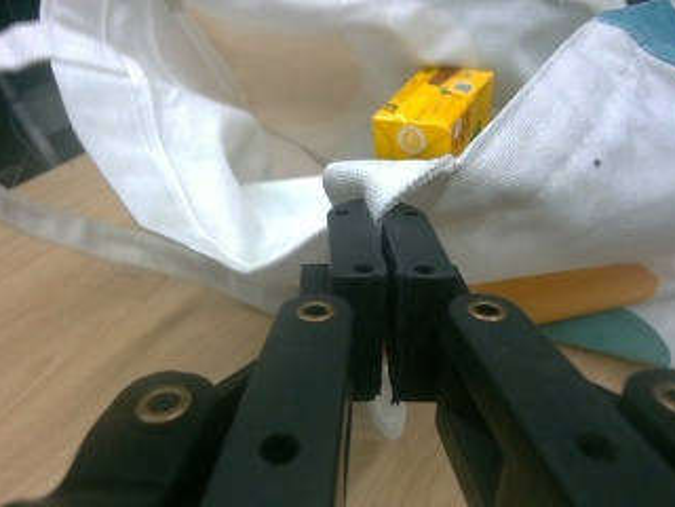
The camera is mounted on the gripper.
**Question:** Which is nearer in depth, point x=593, y=332 or point x=171, y=436?
A) point x=593, y=332 B) point x=171, y=436
**Answer:** B

**Question:** From the camera's viewpoint, is point x=365, y=265 closer in than point x=562, y=100?
A) No B) Yes
**Answer:** B

**Question:** Figure out the depth difference between point x=95, y=412 and the closer point x=311, y=332
A) 0.287 m B) 0.177 m C) 0.468 m
**Answer:** B

**Question:** Can you tell how far point x=346, y=284 is from the camera?
A) 0.050 m B) 0.084 m
**Answer:** B

